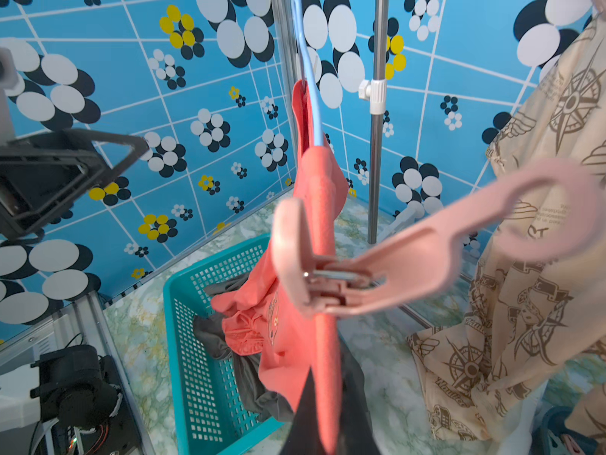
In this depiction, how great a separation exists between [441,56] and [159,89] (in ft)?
2.078

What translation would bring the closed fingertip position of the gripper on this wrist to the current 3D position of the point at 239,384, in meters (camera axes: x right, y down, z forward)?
(-0.121, 0.218, 0.381)

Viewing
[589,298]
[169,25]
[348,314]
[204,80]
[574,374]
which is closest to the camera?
[348,314]

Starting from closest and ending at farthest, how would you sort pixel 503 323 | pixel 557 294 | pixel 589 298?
pixel 589 298 → pixel 557 294 → pixel 503 323

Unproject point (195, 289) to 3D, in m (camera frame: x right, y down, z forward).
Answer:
(-0.246, 0.133, 0.609)

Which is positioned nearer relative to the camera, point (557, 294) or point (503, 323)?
point (557, 294)

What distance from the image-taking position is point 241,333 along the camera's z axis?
1.486ft

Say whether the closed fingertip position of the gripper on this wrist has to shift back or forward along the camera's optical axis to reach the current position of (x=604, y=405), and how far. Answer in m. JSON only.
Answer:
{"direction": "forward", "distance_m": 0.077}

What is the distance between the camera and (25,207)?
219 millimetres

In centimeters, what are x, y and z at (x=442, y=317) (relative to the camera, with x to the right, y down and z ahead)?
(30.7, 18.3, 53.8)

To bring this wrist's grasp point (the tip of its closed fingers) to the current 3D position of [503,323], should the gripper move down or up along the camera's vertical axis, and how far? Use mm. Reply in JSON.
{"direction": "down", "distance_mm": 95}

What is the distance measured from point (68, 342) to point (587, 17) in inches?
44.30

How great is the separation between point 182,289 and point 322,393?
591mm

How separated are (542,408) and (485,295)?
184 millimetres

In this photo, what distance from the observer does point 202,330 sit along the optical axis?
0.549m

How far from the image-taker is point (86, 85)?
0.537 metres

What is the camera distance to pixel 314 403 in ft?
0.225

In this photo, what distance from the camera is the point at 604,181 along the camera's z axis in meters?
0.227

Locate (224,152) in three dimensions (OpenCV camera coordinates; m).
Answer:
(-0.239, -0.219, 0.802)

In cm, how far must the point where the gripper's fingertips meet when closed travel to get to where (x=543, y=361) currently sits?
26.4

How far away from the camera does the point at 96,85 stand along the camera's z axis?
546mm

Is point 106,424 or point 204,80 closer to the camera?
point 106,424

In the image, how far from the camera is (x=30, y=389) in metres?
0.389

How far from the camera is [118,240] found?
70.8cm

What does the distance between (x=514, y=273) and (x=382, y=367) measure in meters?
0.277

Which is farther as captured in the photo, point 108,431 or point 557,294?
point 108,431

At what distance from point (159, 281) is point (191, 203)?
0.746 feet
